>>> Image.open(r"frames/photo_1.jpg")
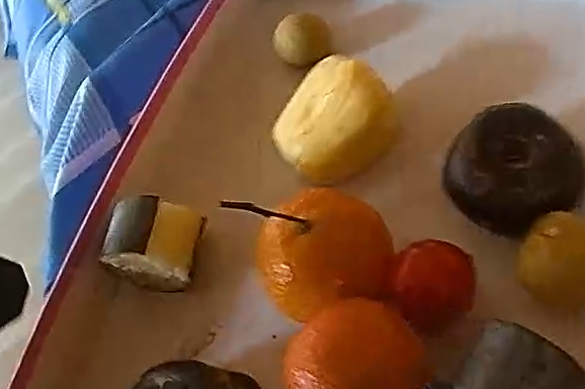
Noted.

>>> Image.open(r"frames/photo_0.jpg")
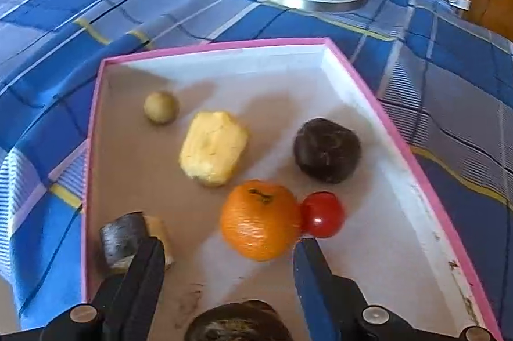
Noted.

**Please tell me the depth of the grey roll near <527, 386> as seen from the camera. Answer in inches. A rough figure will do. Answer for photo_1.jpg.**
5 inches.

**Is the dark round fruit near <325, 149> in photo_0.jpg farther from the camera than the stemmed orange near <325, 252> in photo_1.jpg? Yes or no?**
Yes.

